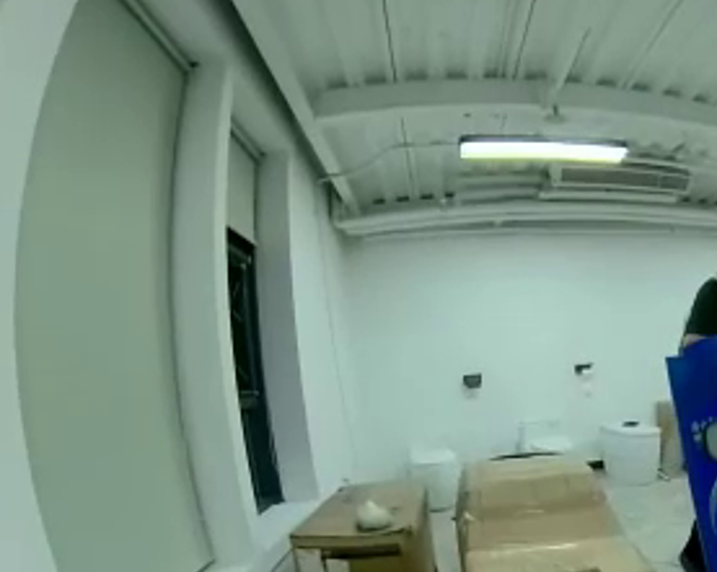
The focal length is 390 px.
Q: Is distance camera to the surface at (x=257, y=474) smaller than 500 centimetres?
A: yes
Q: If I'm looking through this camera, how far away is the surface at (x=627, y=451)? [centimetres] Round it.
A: about 242 centimetres
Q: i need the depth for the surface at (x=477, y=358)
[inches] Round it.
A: about 132 inches
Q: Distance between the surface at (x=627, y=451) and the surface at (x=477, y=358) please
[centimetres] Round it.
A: about 156 centimetres
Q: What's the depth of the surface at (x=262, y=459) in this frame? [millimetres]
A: about 2133 millimetres
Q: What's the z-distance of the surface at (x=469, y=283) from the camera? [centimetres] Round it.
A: about 354 centimetres
